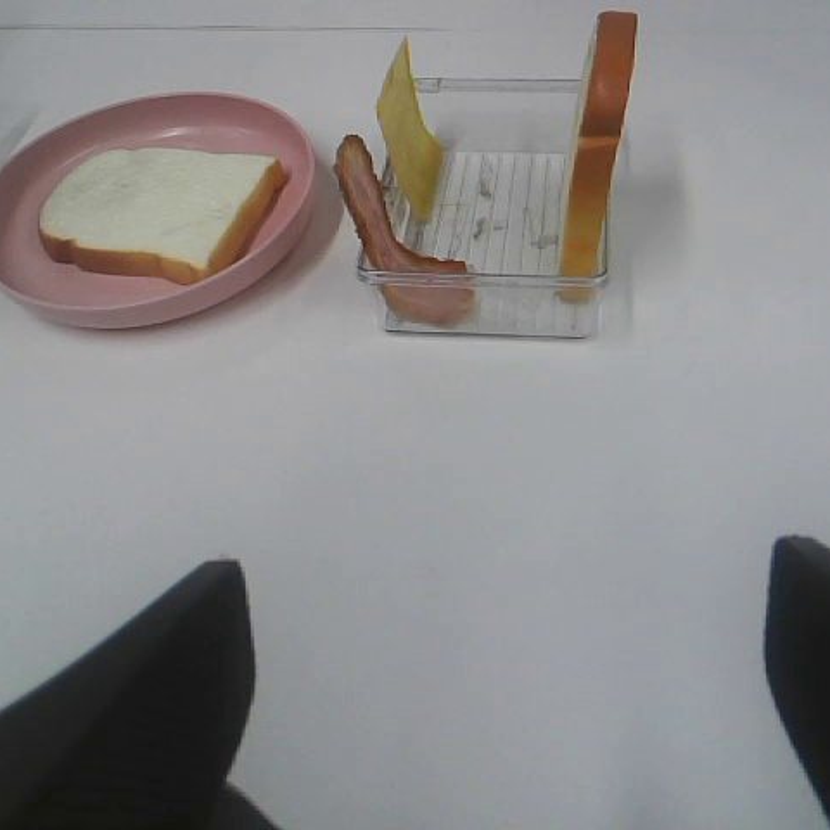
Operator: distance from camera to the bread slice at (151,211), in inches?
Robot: Close to 20.5 in.
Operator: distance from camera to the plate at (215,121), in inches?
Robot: Close to 23.6 in.
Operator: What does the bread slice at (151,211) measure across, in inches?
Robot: I'd put it at 5.2 in.
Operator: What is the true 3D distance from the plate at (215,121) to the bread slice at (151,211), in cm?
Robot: About 11.2 cm, straight-line.
